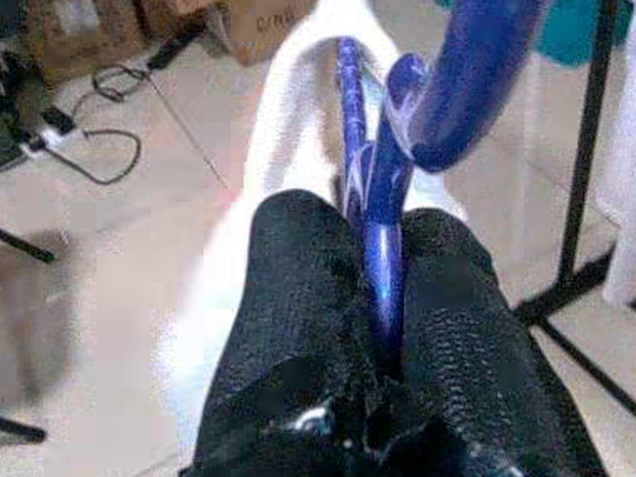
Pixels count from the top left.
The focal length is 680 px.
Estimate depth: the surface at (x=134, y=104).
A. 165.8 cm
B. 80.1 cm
A

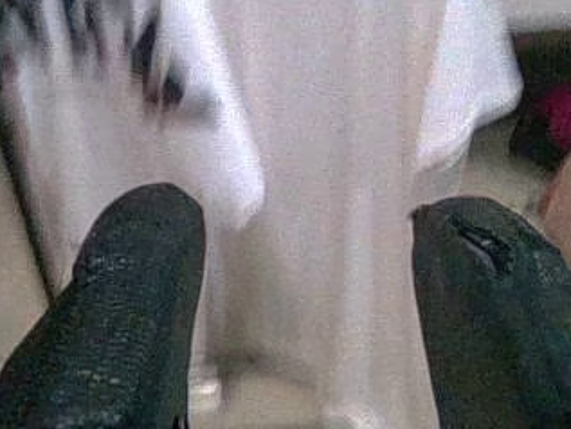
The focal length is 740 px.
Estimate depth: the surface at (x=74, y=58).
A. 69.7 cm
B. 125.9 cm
A

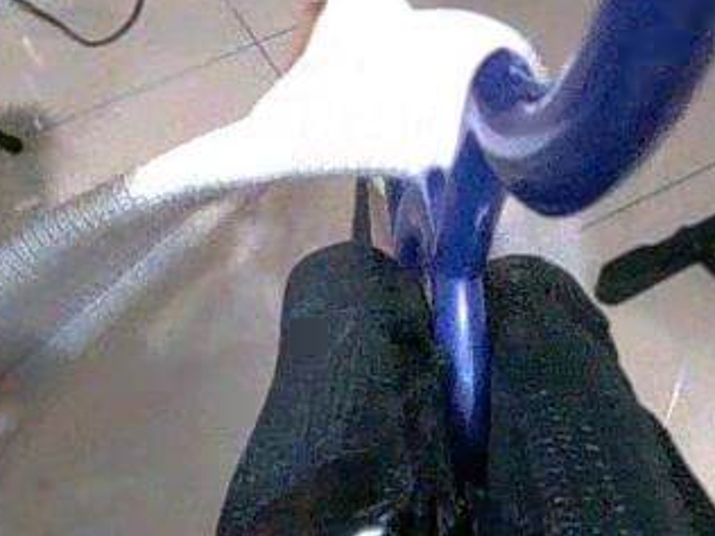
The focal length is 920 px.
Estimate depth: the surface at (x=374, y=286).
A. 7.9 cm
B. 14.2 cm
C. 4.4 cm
A

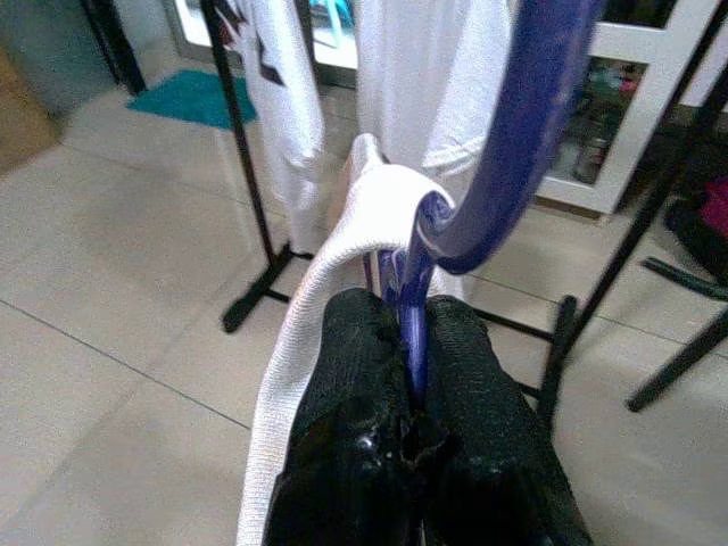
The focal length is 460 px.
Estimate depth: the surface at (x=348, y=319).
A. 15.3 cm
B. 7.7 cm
B

